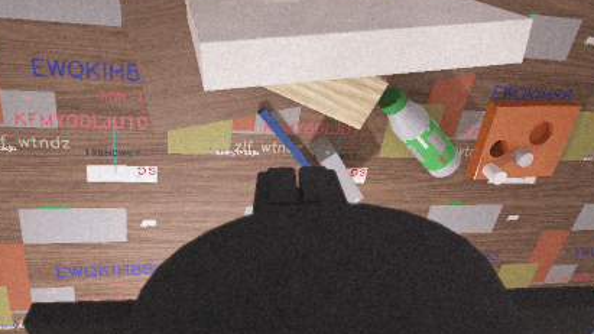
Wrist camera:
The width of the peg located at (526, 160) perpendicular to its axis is 2.0 centimeters.
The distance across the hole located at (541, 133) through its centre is 3.4 centimeters.
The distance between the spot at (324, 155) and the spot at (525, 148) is 28.6 centimeters.
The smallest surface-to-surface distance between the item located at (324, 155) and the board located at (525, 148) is 16.7 centimeters.
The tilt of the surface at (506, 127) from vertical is 90 degrees.
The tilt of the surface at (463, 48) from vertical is 90 degrees.
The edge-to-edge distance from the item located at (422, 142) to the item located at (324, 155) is 6.9 centimeters.
